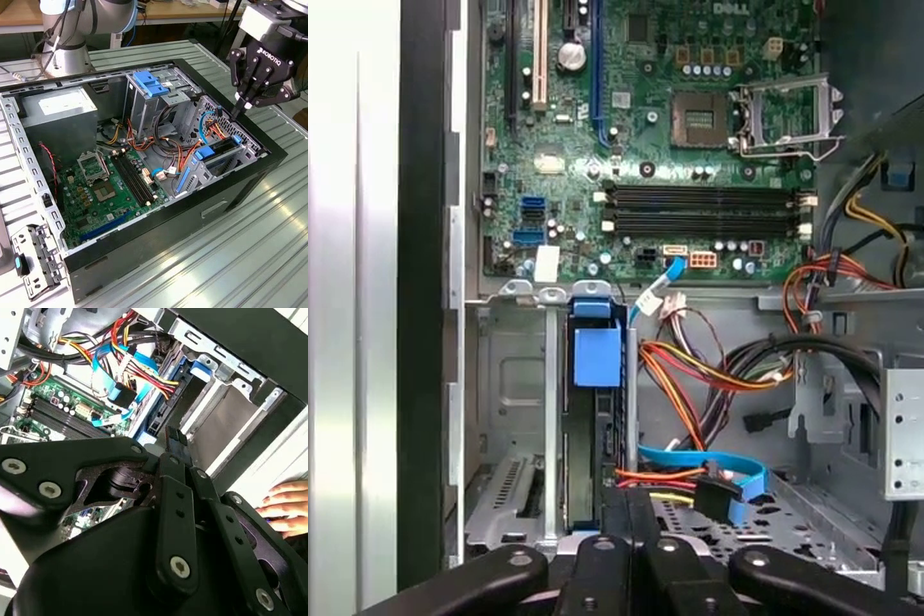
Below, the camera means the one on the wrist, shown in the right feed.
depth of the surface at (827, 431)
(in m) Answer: 0.340 m
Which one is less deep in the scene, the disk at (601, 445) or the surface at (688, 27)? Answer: The disk at (601, 445)
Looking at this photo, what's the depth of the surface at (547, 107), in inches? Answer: 14.5 in
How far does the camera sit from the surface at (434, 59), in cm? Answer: 21.2 cm
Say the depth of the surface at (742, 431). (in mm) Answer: 397 mm
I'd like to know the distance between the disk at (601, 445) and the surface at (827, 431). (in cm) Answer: 18.1 cm
